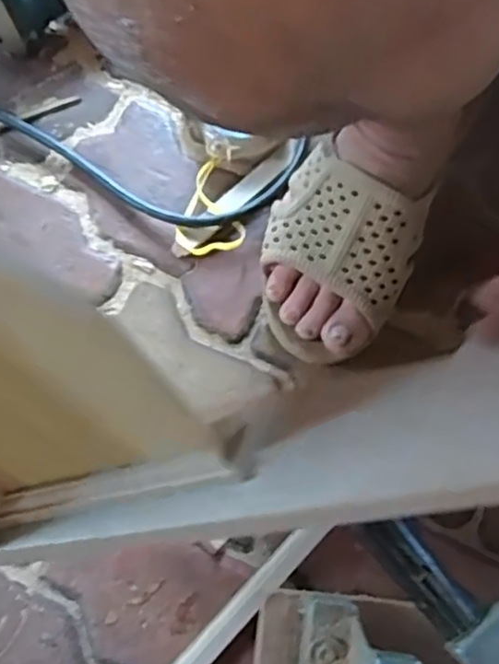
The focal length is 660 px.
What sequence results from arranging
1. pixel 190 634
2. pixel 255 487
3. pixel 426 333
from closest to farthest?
pixel 255 487, pixel 190 634, pixel 426 333

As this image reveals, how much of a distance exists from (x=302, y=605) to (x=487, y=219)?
33.9 cm

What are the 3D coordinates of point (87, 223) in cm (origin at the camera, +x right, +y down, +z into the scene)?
(-13.1, -8.6, 54.8)

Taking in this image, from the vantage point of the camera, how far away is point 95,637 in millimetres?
442

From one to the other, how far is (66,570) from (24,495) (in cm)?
16.3

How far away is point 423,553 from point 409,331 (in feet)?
0.702

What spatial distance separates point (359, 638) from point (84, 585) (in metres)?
0.198

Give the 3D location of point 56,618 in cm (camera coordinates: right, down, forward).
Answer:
(-13.6, 20.2, 44.7)

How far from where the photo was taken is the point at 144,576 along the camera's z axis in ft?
1.488

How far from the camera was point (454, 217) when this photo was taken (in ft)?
1.805

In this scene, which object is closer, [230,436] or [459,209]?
[230,436]

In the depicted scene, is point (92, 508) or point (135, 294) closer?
point (92, 508)

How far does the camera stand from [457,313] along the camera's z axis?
519 millimetres

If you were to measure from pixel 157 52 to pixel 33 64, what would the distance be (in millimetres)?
502

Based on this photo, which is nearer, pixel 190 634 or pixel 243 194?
pixel 190 634

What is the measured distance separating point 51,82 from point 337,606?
488 millimetres

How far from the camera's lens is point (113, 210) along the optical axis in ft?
1.800

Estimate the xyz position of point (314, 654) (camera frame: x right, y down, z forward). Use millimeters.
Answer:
(39, 195, 381)

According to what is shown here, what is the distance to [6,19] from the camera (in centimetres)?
55.2

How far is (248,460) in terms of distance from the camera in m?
0.304

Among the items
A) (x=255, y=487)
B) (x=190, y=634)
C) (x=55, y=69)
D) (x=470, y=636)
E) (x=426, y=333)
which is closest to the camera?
(x=255, y=487)

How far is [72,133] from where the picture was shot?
0.576 m

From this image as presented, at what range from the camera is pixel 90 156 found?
0.566 m
